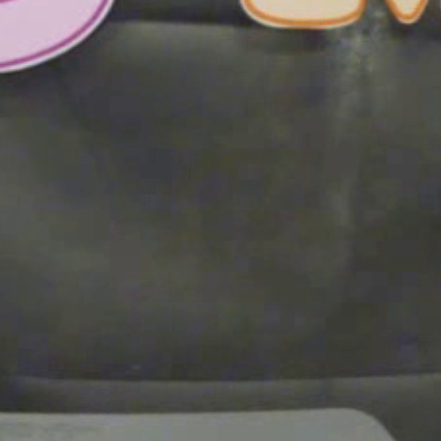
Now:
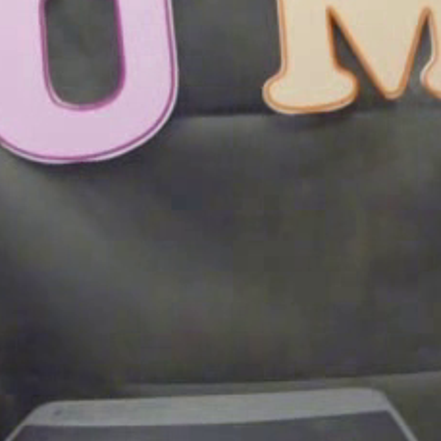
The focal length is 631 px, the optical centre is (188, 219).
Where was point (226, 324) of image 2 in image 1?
[158, 306]
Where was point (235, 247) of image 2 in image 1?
[179, 204]
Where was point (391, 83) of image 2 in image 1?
[407, 4]
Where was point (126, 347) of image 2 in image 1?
[23, 331]
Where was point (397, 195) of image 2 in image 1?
[396, 149]
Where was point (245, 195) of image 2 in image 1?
[198, 134]
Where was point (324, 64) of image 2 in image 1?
out of view
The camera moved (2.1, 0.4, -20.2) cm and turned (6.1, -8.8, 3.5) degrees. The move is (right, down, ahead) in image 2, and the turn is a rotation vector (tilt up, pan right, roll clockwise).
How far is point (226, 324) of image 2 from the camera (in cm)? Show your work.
Match in image 1: (158, 306)
Lens distortion: too large to triangulate
Depth ~ 74.6 cm
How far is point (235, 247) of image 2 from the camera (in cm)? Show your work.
Match in image 1: (179, 204)
Lens distortion: small
Corrected for the turn = (179, 204) rotated by (-6.1, 8.8, -3.5) degrees = (278, 269)
Parallax in x = 278 - 235 = 43 px
Pixels from centre = 278 - 188 = 90 px
Depth = (focal length * move right - pixels from centre * move ahead) / parallax = (631 * 2.1 - 90 * (-20.2)) / 43 = (1325.1 - (-1818)) / 43 = 3143.1 / 43 = 73.1 cm
